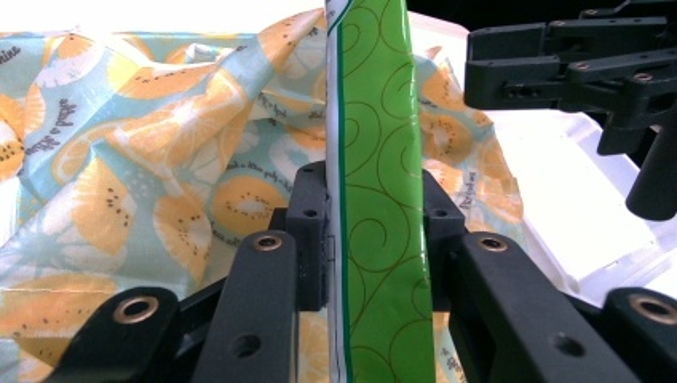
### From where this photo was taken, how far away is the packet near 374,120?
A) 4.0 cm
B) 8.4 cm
B) 8.4 cm

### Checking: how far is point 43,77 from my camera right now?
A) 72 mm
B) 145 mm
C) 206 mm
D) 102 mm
B) 145 mm

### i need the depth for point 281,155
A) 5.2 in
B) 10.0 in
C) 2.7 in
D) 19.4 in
B) 10.0 in

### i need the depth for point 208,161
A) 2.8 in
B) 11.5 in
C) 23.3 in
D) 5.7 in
D) 5.7 in

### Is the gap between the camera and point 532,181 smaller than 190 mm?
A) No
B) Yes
A) No

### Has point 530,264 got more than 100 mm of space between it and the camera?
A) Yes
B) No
B) No

